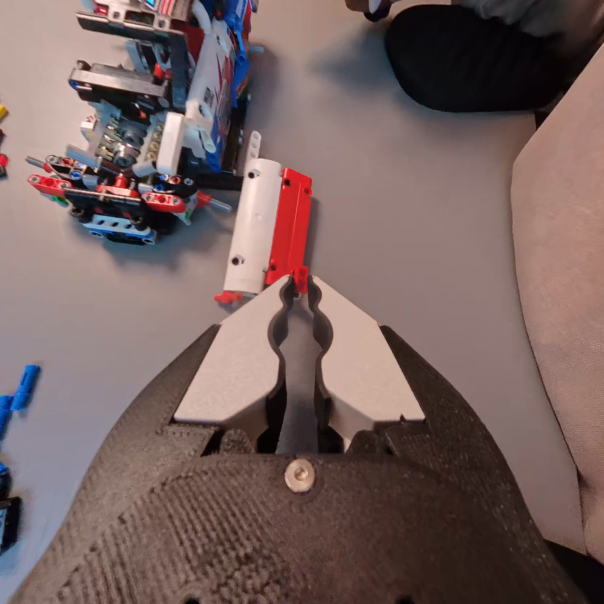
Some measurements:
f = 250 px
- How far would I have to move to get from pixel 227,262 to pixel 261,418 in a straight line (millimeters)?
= 115
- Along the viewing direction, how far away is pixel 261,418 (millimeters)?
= 69
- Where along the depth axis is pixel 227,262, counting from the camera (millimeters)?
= 162
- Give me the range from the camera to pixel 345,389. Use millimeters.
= 72
